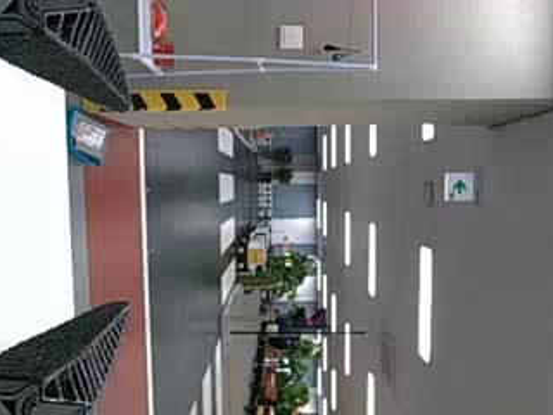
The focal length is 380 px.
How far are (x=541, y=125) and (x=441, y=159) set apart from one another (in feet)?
4.73

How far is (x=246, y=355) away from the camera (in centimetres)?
928.4

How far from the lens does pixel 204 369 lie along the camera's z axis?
5.18 meters

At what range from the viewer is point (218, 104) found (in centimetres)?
207.4

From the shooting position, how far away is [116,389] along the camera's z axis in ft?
9.81

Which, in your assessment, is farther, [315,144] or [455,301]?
[315,144]

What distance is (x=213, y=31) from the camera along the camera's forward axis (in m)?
2.03

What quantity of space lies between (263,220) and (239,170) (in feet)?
14.81

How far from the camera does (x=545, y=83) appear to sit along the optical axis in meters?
1.99

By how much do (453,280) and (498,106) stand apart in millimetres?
1882

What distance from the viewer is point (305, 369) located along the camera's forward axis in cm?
1248.8

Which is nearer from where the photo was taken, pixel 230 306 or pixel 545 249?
pixel 545 249

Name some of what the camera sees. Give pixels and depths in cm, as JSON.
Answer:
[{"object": "green arrow", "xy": [460, 185], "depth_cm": 297.7}]

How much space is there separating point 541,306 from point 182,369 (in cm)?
344.3

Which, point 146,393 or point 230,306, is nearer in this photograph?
point 146,393

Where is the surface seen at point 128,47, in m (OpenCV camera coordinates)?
(-0.794, -0.859, 1.999)

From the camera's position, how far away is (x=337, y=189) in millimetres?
10269

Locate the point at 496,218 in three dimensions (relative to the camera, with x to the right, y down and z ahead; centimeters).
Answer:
(164.3, 8.4, 276.8)
